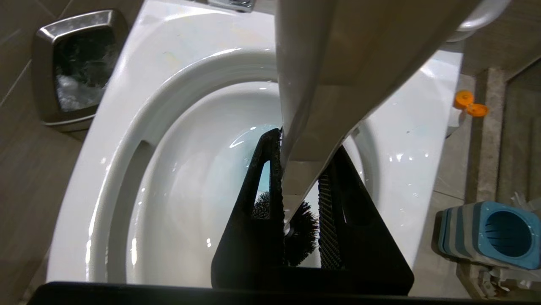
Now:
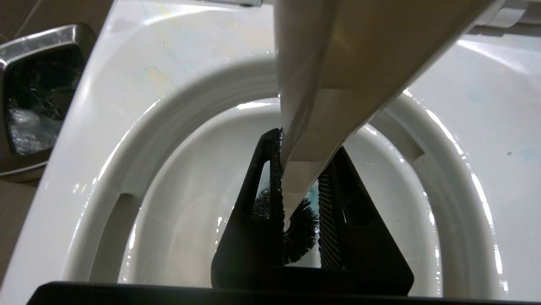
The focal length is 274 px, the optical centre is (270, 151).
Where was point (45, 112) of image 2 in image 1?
[80, 79]
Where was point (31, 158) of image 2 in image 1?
[72, 114]
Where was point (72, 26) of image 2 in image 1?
[109, 11]
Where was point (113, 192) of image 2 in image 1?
[136, 138]
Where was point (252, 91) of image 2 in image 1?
[241, 76]
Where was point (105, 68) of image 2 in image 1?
[136, 51]
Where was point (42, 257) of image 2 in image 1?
[90, 173]
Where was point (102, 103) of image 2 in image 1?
[133, 76]
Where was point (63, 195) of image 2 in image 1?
[104, 135]
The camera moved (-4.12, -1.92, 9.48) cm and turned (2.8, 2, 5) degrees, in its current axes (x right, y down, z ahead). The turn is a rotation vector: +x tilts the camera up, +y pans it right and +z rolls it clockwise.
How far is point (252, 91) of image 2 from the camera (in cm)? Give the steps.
Match in image 1: (241, 76)
Lens distortion: small
Without the rotation = (241, 76) rotated by (-2.8, -2, -5) degrees = (226, 93)
Parallax in x = 226 - 252 = -26 px
Pixels from centre = 226 - 270 = -44 px
Depth = (focal length * move right - pixels from centre * move ahead) / parallax = (274 * (-4.12) - (-44) * 9.48) / (-26) = (-1128.88 - (-417.12)) / (-26) = -711.76 / (-26) = 27.4 cm
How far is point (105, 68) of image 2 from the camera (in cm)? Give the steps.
Match in image 1: (136, 51)
Lens distortion: small
Without the rotation = (136, 51) rotated by (-2.8, -2, -5) degrees = (118, 77)
Parallax in x = 118 - 105 = 13 px
Pixels from centre = 118 - 270 = -152 px
Depth = (focal length * move right - pixels from centre * move ahead) / parallax = (274 * (-4.12) - (-152) * 9.48) / 13 = (-1128.88 - (-1440.96)) / 13 = 312.08 / 13 = 24.0 cm
